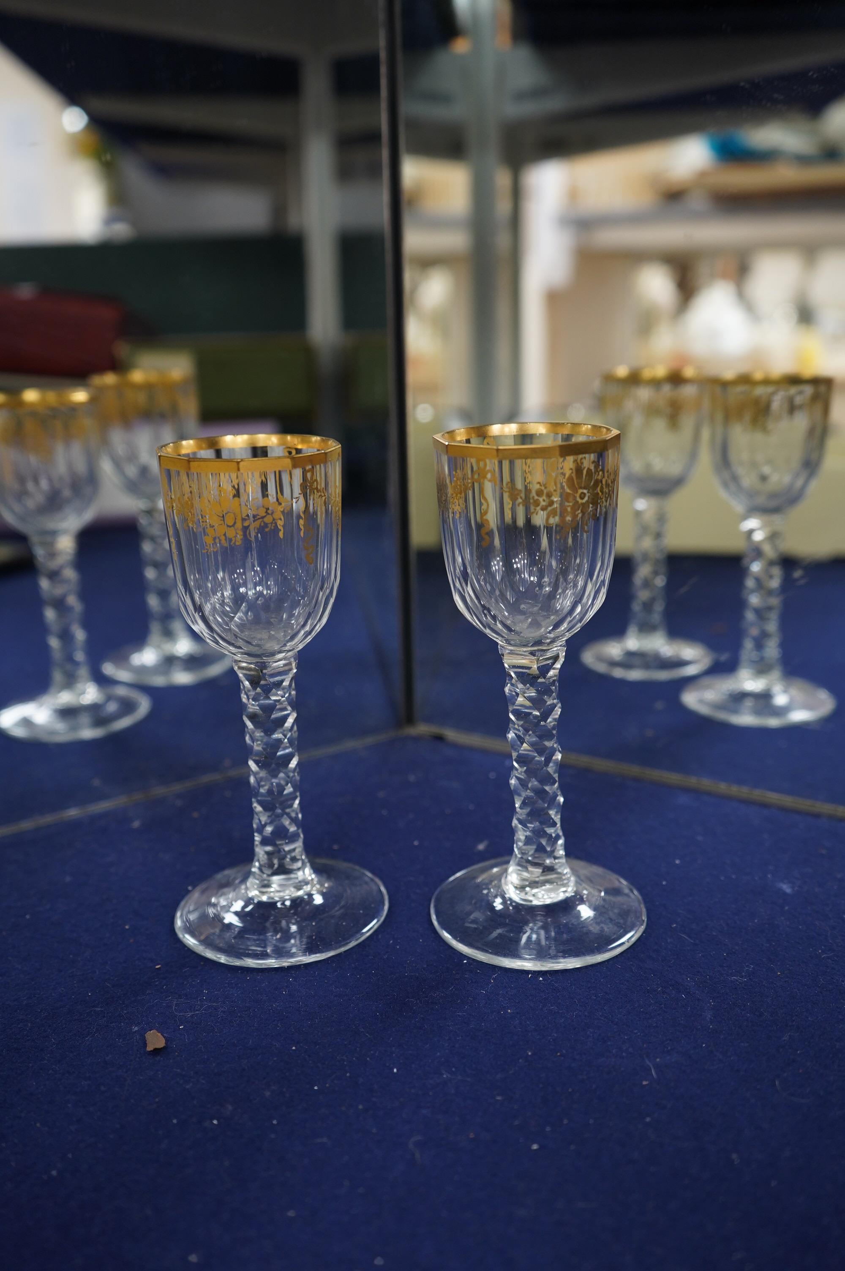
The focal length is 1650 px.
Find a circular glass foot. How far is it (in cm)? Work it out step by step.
Pixel: (281, 919)
Opposite edges: (177, 929), (385, 906)
Size in the image = √((385 - 177)² + (929 - 906)²) = 209 px
Real size ≈ 6.1 cm
Depth = focal length · real size / size in the image = 1650 · 6.1 / 209 = 48.2 cm
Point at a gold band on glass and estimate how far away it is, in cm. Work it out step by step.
Pixel: (529, 450)
Opposite edges: (435, 443), (618, 437)
Size in the image = √((618 - 435)² + (443 - 437)²) = 183 px
Real size ≈ 4.8 cm
Depth = focal length · real size / size in the image = 1650 · 4.8 / 183 = 43.3 cm
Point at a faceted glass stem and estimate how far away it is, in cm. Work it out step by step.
Pixel: (535, 779)
Opposite edges: (527, 652), (540, 904)
Size in the image = √((540 - 527)² + (904 - 652)²) = 252 px
Real size ≈ 7.2 cm
Depth = focal length · real size / size in the image = 1650 · 7.2 / 252 = 47.1 cm
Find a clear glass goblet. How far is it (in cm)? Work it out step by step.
Pixel: (530, 618)
Opposite edges: (526, 424), (538, 965)
Size in the image = √((538 - 526)² + (965 - 424)²) = 541 px
Real size ≈ 14.9 cm
Depth = focal length · real size / size in the image = 1650 · 14.9 / 541 = 45.4 cm
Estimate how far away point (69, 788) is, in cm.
58.2
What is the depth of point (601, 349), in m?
0.581
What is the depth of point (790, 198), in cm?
53.0
